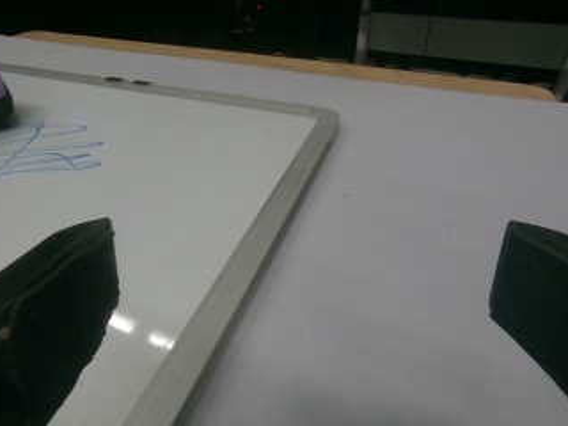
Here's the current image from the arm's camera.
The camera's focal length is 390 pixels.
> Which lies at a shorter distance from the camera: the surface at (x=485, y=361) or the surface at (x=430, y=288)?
The surface at (x=485, y=361)
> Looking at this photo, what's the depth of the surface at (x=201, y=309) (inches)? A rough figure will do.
7 inches
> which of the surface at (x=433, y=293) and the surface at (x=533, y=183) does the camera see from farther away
The surface at (x=533, y=183)
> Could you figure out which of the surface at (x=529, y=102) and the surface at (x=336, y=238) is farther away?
The surface at (x=529, y=102)
